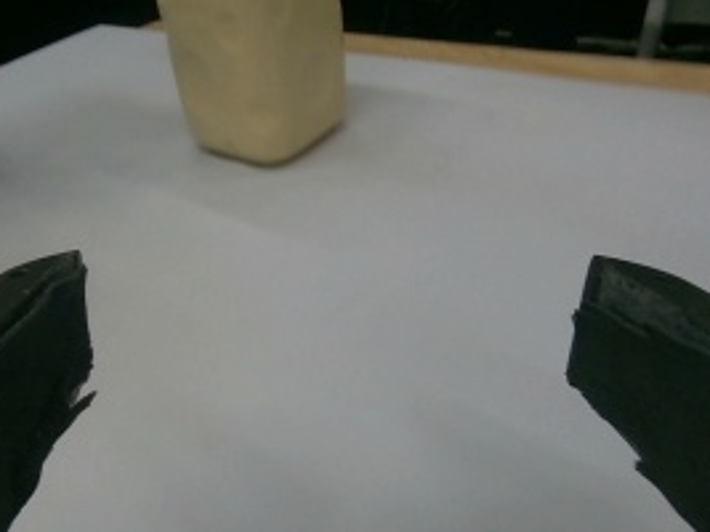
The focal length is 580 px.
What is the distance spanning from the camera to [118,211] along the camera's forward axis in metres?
0.310

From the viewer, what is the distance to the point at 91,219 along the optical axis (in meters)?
0.305

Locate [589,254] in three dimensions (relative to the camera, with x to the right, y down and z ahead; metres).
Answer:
(0.096, -0.005, 0.259)

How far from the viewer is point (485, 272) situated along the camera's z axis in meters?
0.253

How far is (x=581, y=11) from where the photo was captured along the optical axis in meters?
1.547

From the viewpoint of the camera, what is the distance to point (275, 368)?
0.713 feet

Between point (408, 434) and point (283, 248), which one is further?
point (283, 248)

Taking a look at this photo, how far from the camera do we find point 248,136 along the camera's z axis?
1.053 ft

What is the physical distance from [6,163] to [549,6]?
162.7cm

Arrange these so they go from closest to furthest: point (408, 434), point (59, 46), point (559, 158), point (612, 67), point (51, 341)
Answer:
point (51, 341) < point (408, 434) < point (559, 158) < point (612, 67) < point (59, 46)

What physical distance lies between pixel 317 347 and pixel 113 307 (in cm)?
9.8

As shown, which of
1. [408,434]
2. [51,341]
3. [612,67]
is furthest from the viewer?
[612,67]

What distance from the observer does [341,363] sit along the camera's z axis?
21.8 cm

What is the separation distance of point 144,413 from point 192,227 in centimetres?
11.7

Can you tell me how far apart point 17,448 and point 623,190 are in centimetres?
29.0

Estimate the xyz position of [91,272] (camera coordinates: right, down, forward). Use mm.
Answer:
(-129, 3, 269)

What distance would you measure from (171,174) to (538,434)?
25.0 centimetres

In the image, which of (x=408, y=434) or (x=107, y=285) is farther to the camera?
(x=107, y=285)

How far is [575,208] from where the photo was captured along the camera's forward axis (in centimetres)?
28.6

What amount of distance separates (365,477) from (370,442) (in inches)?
0.49

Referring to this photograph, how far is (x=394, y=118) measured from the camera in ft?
1.230

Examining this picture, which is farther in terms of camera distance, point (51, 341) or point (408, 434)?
point (408, 434)

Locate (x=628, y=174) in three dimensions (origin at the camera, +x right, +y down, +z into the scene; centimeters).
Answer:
(13.3, -4.6, 30.6)
